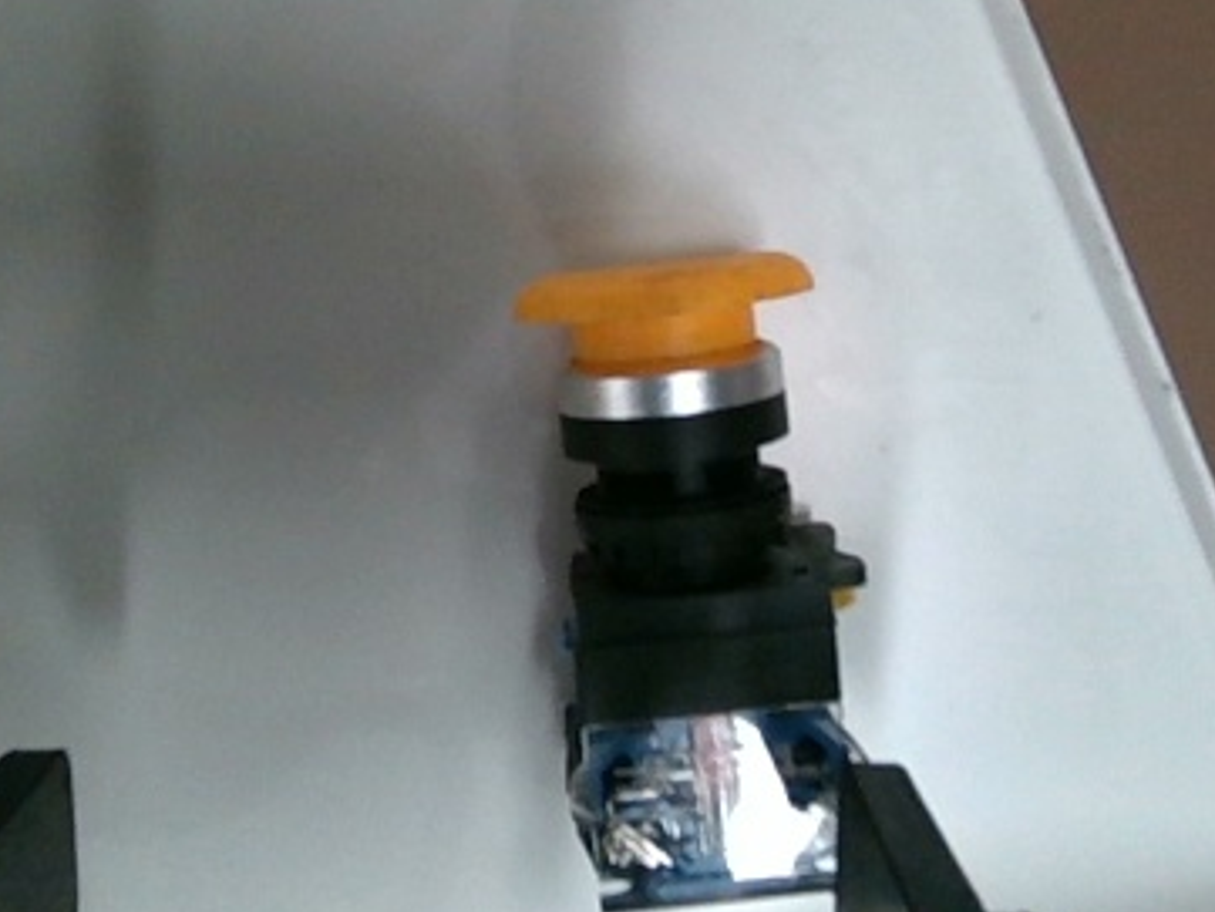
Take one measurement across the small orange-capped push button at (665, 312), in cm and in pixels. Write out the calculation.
Real size ≈ 1.3 cm
Edge pixels: (661, 264), (671, 368)
Size in the image = √((671 − 661)² + (368 − 264)²) = 104 px
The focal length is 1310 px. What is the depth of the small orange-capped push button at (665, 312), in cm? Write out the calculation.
Depth = focal length × real size / size in the image = 1310 × 1.3 / 104 = 16.4 cm
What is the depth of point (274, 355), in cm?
18.9
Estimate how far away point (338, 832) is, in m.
0.192
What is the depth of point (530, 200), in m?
0.188
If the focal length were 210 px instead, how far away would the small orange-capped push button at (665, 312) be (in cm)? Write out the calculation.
Depth = focal length × real size / size in the image = 210 × 1.3 / 104 = 2.6 cm
